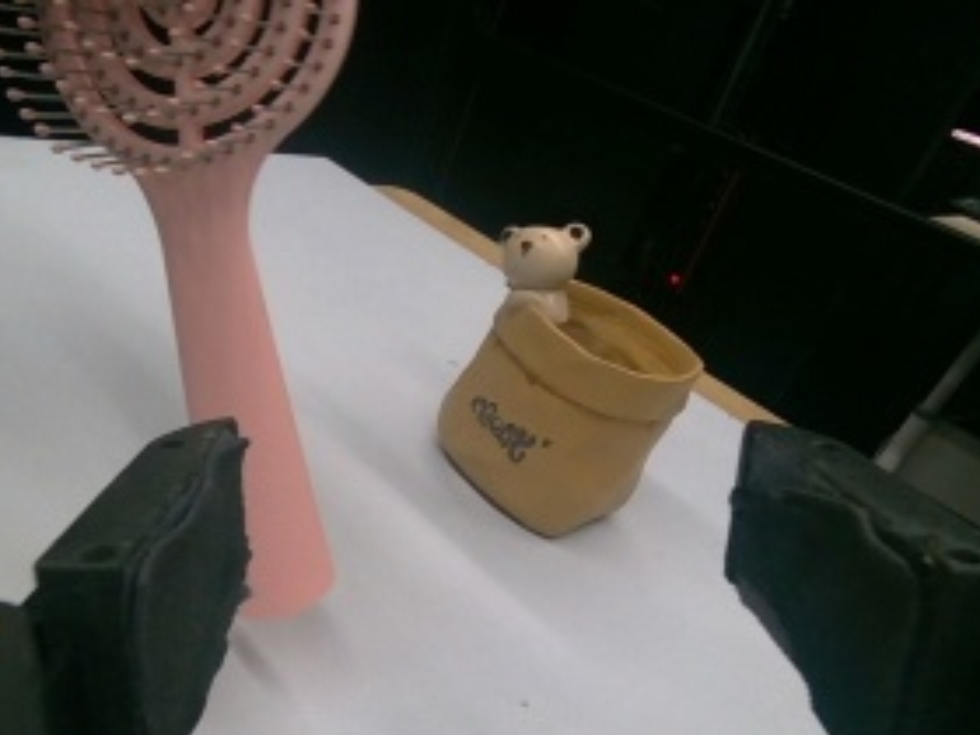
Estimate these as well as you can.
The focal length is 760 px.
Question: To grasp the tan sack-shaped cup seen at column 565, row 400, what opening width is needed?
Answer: 0.075 m, roughly.

